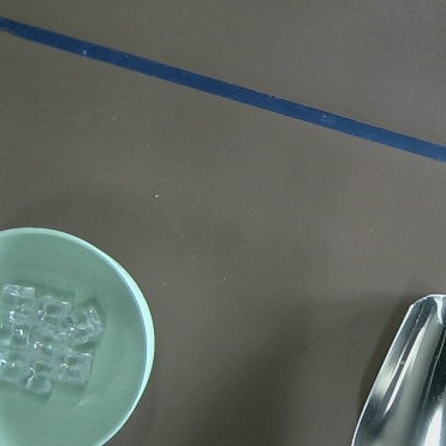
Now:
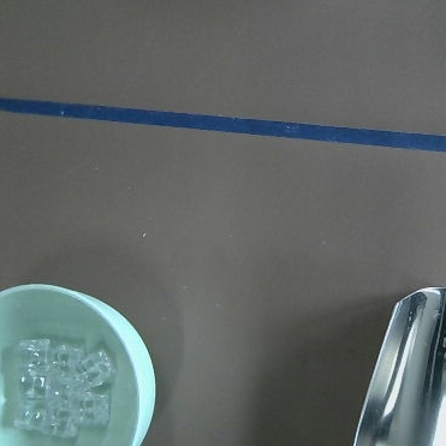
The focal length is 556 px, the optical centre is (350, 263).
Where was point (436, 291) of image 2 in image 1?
[445, 299]
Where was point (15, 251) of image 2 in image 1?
[6, 189]
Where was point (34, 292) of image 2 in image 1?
[39, 237]
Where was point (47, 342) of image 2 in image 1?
[32, 289]
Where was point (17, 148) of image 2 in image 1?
[26, 80]
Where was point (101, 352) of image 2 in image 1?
[92, 309]
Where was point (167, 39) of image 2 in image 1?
[214, 2]
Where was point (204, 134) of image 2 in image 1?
[238, 106]
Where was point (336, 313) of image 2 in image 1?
[343, 305]
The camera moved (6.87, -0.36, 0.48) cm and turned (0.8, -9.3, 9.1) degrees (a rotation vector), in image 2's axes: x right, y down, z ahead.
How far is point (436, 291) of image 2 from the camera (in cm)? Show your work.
Same point in image 1: (445, 299)
Lens distortion: small
With the camera's turn undone = (445, 299) rotated by (-0.8, 9.3, -9.1) degrees = (547, 285)
Parallax in x = 547 − 436 = 111 px
Pixels from centre = 547 − 350 = 197 px
Depth = (focal length × move right − pixels from centre × move ahead) ÷ parallax = (556 × 6.87 − 197 × 0.48) ÷ 111 = (3819.72 − 94.56) ÷ 111 = 3725.16 ÷ 111 = 33.6 cm
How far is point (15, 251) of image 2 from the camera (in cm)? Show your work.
Same point in image 1: (6, 189)
Lens distortion: small
With the camera's turn undone = (6, 189) rotated by (-0.8, 9.3, -9.1) degrees = (114, 247)
Parallax in x = 114 − 15 = 99 px
Pixels from centre = 114 − 350 = -236 px
Depth = (focal length × move right − pixels from centre × move ahead) ÷ parallax = (556 × 6.87 − (-236) × 0.48) ÷ 99 = (3819.72 − (-113.28)) ÷ 99 = 3933 ÷ 99 = 39.7 cm
